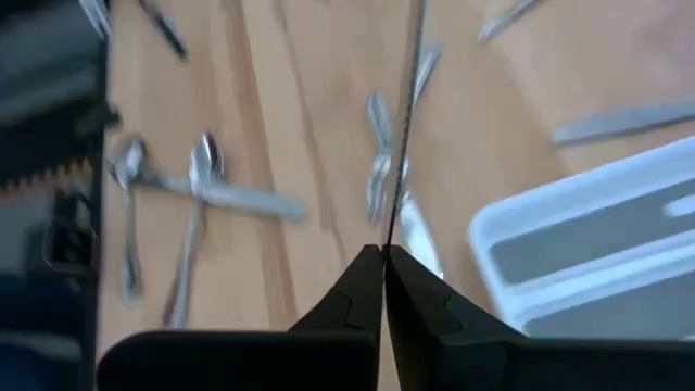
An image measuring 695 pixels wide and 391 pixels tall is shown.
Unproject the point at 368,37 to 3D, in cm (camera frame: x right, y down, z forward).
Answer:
(2.2, -16.5, 36.0)

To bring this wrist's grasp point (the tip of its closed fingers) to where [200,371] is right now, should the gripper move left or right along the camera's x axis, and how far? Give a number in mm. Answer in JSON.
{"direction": "left", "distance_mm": 25}

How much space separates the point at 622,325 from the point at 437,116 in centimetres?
20.2

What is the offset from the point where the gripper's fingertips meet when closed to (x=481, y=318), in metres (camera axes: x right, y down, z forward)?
(0.014, 0.003, -0.046)

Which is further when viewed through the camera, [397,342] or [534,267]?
[534,267]

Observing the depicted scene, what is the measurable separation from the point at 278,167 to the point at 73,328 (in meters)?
0.236

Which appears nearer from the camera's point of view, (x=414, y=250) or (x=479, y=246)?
(x=479, y=246)

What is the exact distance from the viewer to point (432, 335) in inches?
2.40

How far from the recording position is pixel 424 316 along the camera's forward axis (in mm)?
65

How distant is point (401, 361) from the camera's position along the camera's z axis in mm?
83

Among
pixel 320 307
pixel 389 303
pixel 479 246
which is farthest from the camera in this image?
pixel 479 246

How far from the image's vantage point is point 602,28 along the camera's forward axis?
306 millimetres

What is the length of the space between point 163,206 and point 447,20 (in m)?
0.335

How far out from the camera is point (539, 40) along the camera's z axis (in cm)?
31.5

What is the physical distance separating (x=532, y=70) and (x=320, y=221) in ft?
0.747

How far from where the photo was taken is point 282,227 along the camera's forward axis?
30.6cm

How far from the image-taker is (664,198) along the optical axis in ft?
0.800

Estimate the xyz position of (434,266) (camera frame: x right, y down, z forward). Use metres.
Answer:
(0.067, 0.052, 0.266)

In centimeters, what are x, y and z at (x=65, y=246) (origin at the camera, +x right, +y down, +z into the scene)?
(-24.7, 4.2, 30.6)

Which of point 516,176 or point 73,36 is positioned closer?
point 516,176

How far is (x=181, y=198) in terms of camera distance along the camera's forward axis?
34.1 cm

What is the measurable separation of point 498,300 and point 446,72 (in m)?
0.211

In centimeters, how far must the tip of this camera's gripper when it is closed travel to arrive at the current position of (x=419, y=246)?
17.2

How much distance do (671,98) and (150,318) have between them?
1.519 feet

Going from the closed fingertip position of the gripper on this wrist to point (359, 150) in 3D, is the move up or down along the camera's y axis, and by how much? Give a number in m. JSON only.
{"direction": "up", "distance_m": 0.061}

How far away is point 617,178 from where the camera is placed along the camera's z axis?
0.227 m

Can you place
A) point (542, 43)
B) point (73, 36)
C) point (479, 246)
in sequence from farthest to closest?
point (73, 36) > point (542, 43) > point (479, 246)
